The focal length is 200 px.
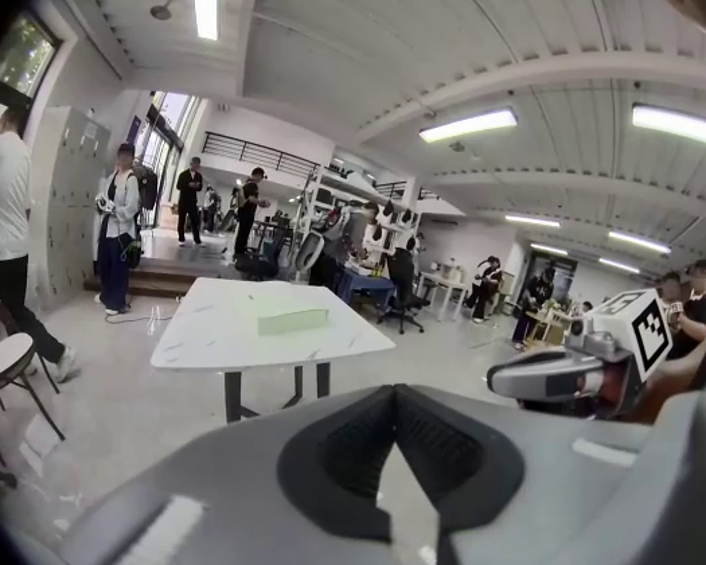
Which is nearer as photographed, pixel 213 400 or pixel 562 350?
pixel 562 350

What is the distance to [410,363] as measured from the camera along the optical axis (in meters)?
1.97

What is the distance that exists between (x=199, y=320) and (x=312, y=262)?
1.63 m

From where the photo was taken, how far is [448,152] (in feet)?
9.37

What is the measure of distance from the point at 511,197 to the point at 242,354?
5086 millimetres

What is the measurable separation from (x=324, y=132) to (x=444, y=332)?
380.3 centimetres

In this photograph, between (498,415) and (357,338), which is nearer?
(498,415)

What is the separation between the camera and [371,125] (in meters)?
2.69

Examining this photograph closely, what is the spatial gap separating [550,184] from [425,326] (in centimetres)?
312.2

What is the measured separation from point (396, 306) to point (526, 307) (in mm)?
2062

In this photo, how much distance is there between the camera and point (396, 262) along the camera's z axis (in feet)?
8.47

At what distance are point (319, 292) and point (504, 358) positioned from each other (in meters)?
2.92

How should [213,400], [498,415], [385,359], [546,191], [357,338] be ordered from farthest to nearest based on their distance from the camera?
1. [546,191]
2. [385,359]
3. [213,400]
4. [357,338]
5. [498,415]

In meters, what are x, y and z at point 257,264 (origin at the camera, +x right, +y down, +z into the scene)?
(-1.274, -0.243, 2.653)

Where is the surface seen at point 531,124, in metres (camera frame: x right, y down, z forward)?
(1.893, -1.826, 1.395)

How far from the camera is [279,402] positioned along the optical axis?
1186 mm

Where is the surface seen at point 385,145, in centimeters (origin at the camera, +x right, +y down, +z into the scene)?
(52.4, -255.4, 336.7)

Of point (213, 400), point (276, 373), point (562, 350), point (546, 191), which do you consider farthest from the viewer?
point (546, 191)

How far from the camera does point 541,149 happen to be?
1.68 meters

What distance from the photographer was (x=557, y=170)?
6.042 feet

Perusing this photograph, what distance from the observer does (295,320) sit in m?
0.66

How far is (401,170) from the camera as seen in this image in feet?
12.26

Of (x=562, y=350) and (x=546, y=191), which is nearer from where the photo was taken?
(x=562, y=350)
